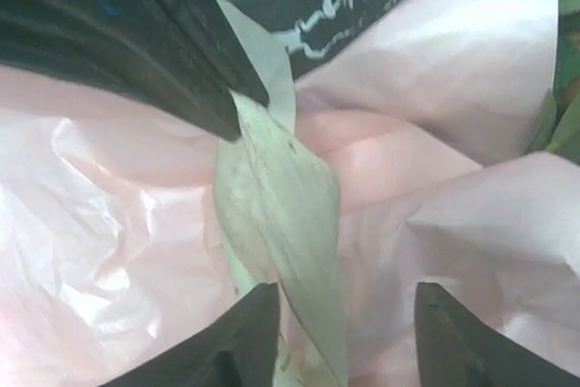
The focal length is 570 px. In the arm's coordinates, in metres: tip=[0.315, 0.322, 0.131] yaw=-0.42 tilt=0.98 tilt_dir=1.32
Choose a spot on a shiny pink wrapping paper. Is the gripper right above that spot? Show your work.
Shiny pink wrapping paper: pixel (73, 277)
Going straight down, the gripper lands at: (352, 293)
Gap right in the image ≈ -0.140 m
Gap up in the image ≈ 0.004 m
Image right, in the arm's axes = (cos(yaw), sin(yaw)) = (cos(-0.42), sin(-0.42)) = (0.913, -0.408)
Image up, in the arm's axes = (-sin(yaw), cos(yaw)) = (0.408, 0.913)
Move = gap right * image right + gap up * image up = -0.140 * (0.913, -0.408) + 0.004 * (0.408, 0.913) = (-0.126, 0.061) m
Target = tip + move = (0.315, 0.322) + (-0.126, 0.061) = (0.189, 0.383) m
Length of the move = sqrt((-0.126)^2 + 0.061^2) = 0.140 m
Lined up (within 0.02 m)? 0.140 >= 0.02, so no
